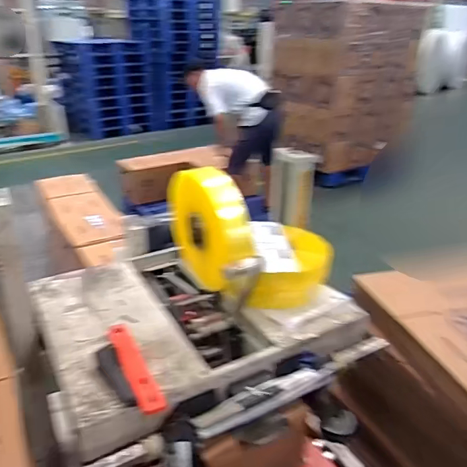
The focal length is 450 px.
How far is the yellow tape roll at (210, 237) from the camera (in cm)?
96.0
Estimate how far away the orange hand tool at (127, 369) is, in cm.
90.0
